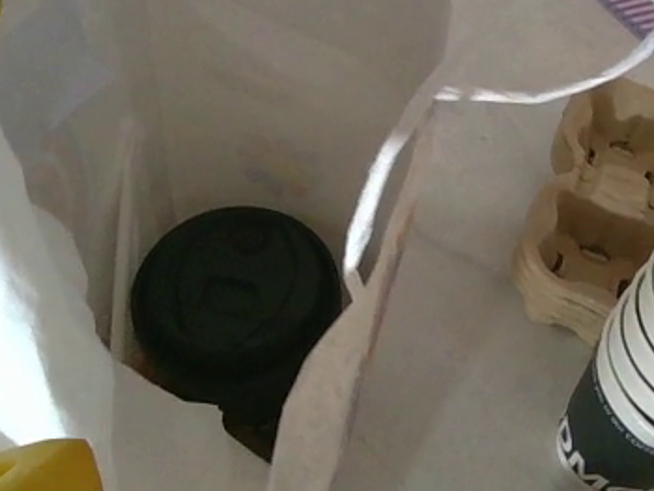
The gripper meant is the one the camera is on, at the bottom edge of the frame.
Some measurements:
Prompt: Is the black-lidded cream paper cup at (238, 294) to the gripper's left or to its right?
Response: Left

Prompt: Is the black-lidded cream paper cup at (238, 294) beyond where the jaws end up after a 43 cm advance along their pointing direction? Write 1 for yes and 0 for no.
Response: 0

